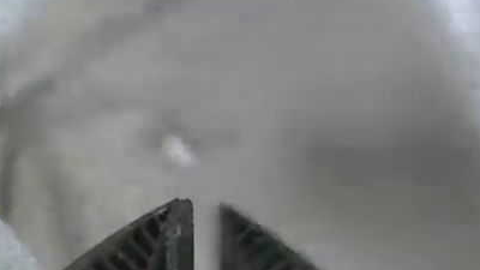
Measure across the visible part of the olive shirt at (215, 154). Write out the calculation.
True size ≈ 17.0 cm
Endpoints: (39, 263), (438, 17)
Size in pixels = √((438 - 39)² + (263 - 17)²) = 469 px
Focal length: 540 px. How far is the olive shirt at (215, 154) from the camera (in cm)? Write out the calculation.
Distance = focal length × true size / size in pixels = 540 × 17.0 / 469 = 19.6 cm
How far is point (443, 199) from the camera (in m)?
0.203
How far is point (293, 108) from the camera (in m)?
0.193
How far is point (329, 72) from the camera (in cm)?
19.0
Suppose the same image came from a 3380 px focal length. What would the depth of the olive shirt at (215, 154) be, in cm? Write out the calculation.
Distance = focal length × true size / size in pixels = 3380 × 17.0 / 469 = 122.5 cm
